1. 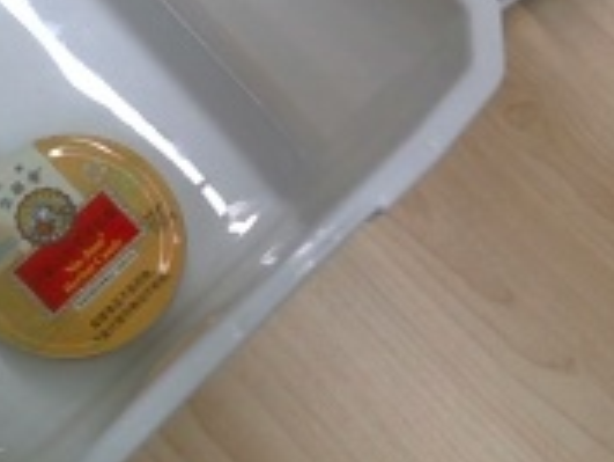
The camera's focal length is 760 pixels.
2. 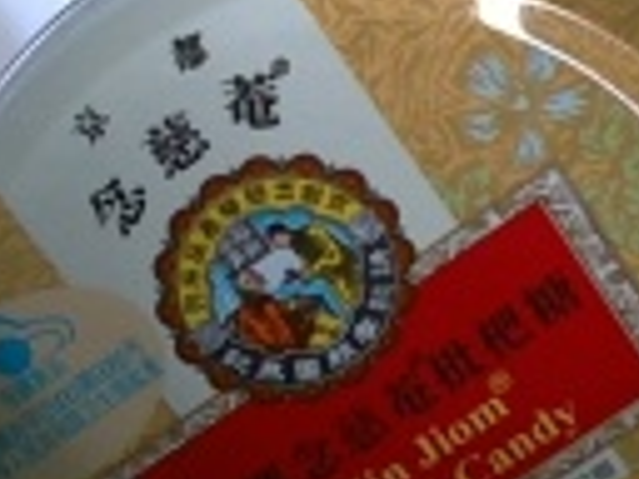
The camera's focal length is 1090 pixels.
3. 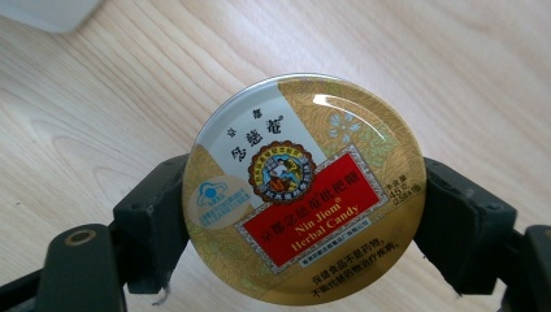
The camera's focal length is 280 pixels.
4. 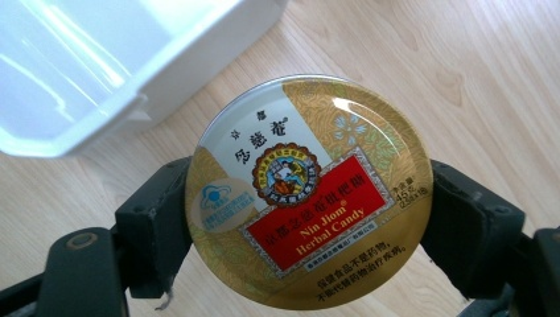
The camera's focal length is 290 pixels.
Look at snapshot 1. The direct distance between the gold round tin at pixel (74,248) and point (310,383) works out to 3.7 inches.
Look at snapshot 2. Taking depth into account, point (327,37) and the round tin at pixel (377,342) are 0.8 inches apart.
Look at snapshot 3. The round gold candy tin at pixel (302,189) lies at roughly 2.7 inches from the camera.
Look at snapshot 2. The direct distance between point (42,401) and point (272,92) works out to 1.0 inches.
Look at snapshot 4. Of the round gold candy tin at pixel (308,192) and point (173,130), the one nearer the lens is the round gold candy tin at pixel (308,192).
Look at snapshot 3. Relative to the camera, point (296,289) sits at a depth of 3.0 inches.
